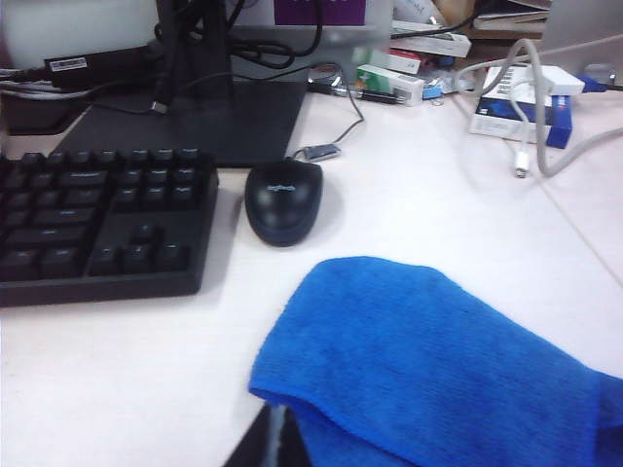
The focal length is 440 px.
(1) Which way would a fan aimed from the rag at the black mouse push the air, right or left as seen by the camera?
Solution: left
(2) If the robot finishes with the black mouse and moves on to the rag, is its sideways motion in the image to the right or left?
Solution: right
